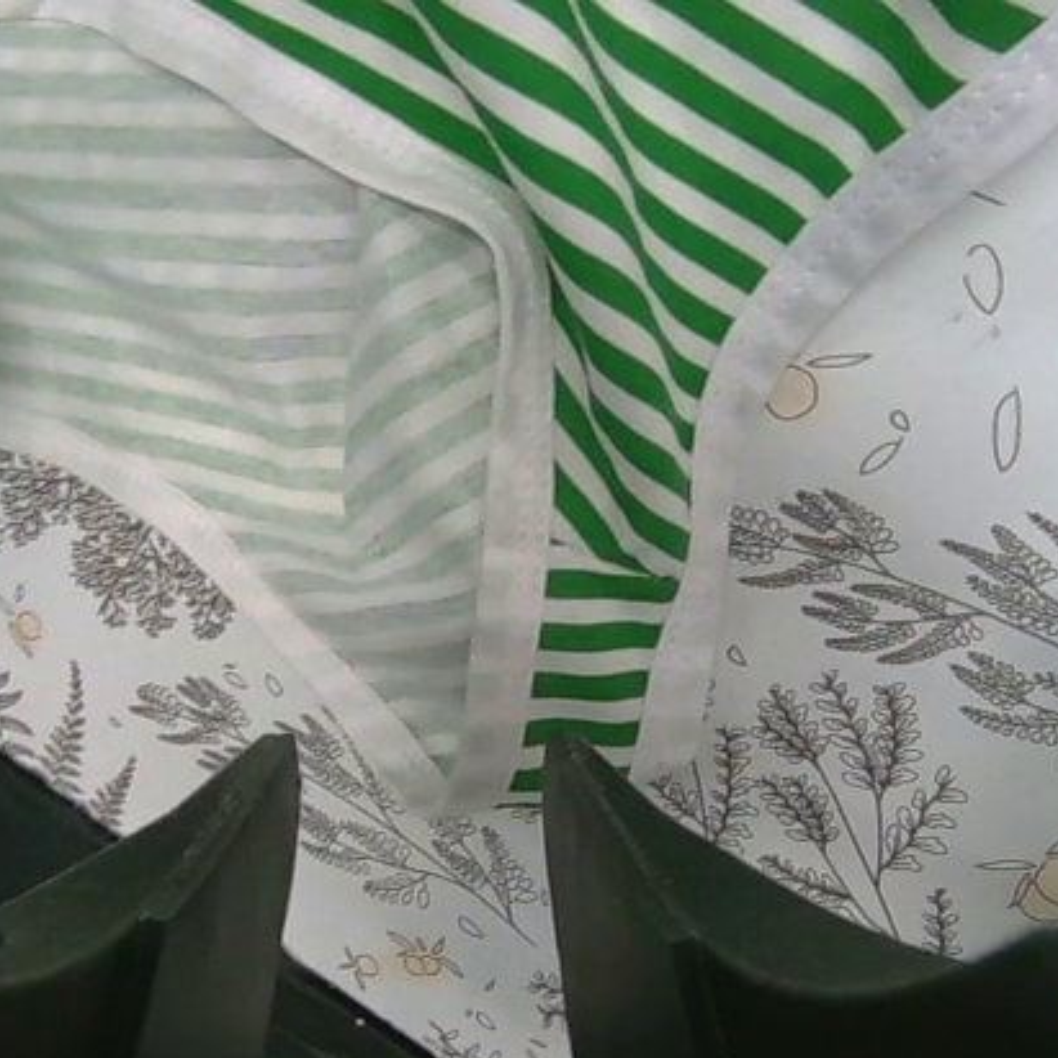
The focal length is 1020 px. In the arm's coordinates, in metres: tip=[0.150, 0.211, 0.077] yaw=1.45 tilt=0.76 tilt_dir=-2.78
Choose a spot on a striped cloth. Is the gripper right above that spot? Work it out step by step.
Striped cloth: pixel (670, 140)
Going straight down, the gripper lands at: (498, 699)
Gap right in the picture ~ 0.025 m
Gap up in the picture ~ 0.093 m
Picture right, in the arm's axes = (cos(yaw), sin(yaw)) = (cos(1.45), sin(1.45)) = (0.121, 0.993)
Picture up, in the arm's axes = (-sin(yaw), cos(yaw)) = (-0.993, 0.121)
Move = gap right * picture right + gap up * picture up = 0.025 * (0.121, 0.993) + 0.093 * (-0.993, 0.121) = (-0.089, 0.036) m
Goal = tip + move = (0.150, 0.211) + (-0.089, 0.036) = (0.061, 0.247) m
Length of the move = sqrt((-0.089)**2 + 0.036**2) = 0.096 m
Lined up (within 0.02 m)? 0.096 >= 0.02, so no
